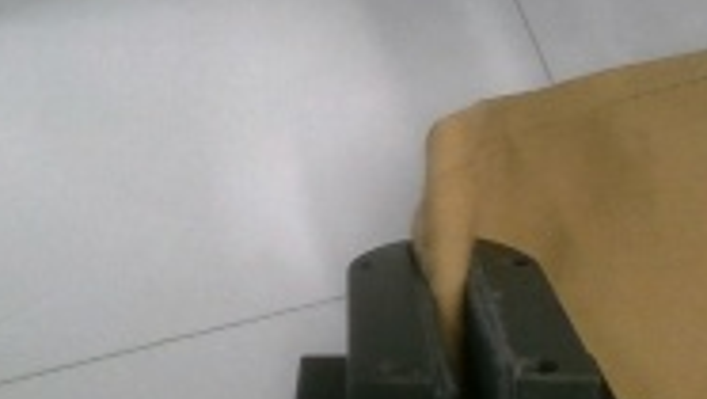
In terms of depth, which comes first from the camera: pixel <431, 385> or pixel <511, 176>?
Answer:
Pixel <431, 385>
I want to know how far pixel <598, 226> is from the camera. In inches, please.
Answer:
4.7 inches
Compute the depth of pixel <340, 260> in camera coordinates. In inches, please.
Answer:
5.2 inches
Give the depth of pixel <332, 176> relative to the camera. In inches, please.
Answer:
5.5 inches
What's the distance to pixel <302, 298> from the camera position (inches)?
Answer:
5.1 inches
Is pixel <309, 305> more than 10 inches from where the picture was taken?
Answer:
No
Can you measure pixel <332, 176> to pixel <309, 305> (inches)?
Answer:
0.9 inches
